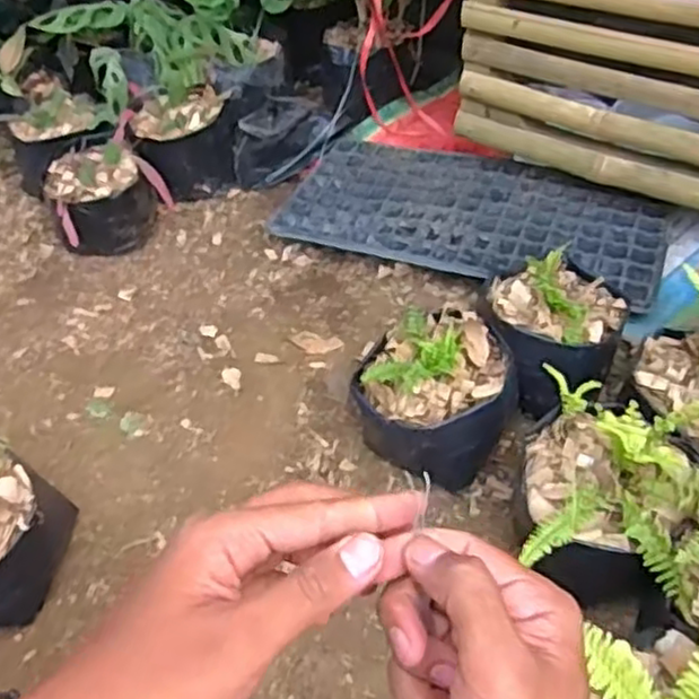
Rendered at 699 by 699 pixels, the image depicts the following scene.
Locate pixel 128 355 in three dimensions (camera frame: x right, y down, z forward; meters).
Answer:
(-0.294, 0.007, 1.011)

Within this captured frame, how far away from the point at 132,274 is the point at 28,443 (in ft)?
1.056

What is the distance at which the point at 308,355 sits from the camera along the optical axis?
39.39 inches

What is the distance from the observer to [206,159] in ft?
4.028

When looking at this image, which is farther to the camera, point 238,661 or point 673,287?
point 673,287

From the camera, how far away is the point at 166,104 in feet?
4.048

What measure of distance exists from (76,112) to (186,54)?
0.698ft

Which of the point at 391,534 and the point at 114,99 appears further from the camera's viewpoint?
the point at 114,99

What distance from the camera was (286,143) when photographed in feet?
4.156

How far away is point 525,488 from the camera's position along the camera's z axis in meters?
0.721

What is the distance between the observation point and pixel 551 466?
2.418ft

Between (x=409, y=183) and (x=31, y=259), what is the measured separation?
23.60 inches

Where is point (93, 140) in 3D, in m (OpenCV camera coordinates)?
(-0.401, -0.327, 1.166)

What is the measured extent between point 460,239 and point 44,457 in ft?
2.015

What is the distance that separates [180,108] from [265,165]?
168mm

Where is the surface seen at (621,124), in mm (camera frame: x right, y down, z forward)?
(361, -299, 1026)

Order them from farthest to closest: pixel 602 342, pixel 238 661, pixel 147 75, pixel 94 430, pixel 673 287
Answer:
pixel 147 75 → pixel 673 287 → pixel 94 430 → pixel 602 342 → pixel 238 661

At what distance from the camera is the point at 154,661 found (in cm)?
27.9

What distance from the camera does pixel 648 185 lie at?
3.462ft

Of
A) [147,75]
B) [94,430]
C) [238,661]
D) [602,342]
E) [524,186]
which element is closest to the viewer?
[238,661]

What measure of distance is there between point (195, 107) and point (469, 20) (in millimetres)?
463

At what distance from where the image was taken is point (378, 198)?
1169mm
